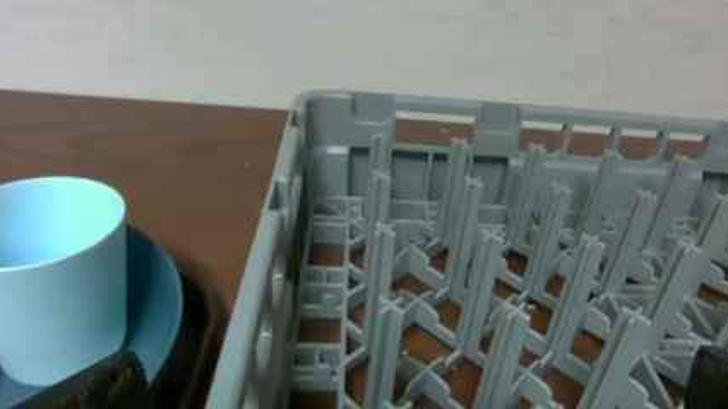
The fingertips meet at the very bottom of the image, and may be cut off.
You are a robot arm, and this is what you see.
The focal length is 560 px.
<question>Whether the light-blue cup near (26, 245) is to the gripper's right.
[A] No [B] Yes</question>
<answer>A</answer>
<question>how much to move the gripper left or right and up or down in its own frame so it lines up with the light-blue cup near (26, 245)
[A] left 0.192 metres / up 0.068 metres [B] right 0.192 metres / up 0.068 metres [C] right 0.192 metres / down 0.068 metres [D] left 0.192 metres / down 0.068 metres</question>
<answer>D</answer>
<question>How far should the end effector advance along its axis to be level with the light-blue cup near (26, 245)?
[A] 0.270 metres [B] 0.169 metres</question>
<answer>B</answer>
